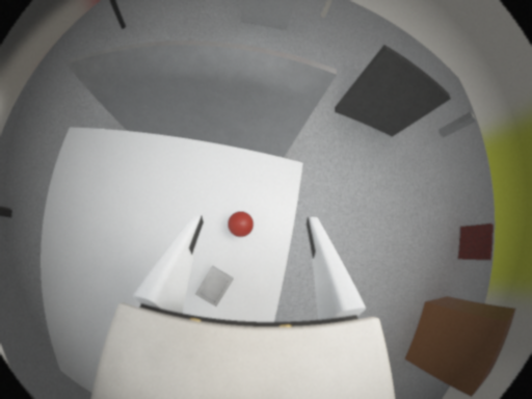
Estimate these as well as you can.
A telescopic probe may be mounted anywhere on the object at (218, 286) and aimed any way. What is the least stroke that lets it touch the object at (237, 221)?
about 88 mm
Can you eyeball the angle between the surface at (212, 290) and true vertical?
about 89 degrees
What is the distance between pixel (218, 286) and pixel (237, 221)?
about 164 mm
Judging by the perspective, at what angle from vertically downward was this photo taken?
about 12 degrees
